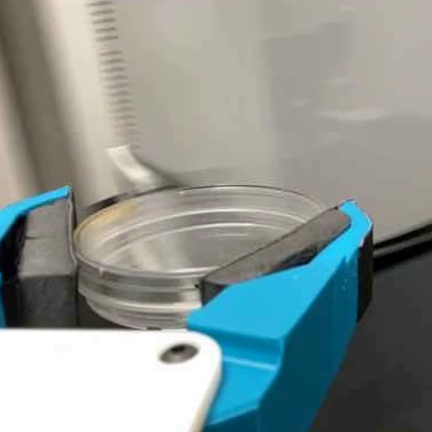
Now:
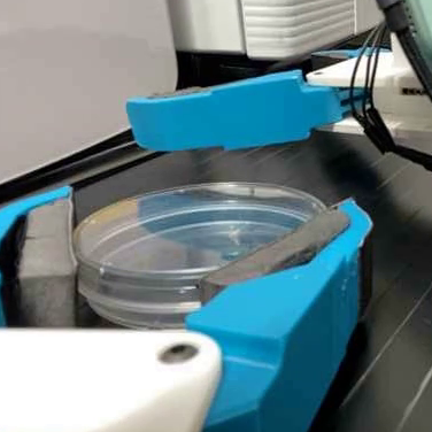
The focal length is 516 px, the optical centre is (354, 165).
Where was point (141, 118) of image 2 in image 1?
out of view
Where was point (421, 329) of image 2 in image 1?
out of view
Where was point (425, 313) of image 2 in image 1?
out of view
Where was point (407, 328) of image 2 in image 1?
out of view
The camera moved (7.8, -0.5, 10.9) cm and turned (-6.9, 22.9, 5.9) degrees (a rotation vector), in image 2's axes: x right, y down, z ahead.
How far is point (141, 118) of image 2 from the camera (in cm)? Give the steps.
Match in image 1: out of view, so can't triangulate
Depth ≈ 24.6 cm
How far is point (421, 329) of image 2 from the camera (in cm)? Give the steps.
Match in image 1: out of view, so can't triangulate
Depth ≈ 17.6 cm
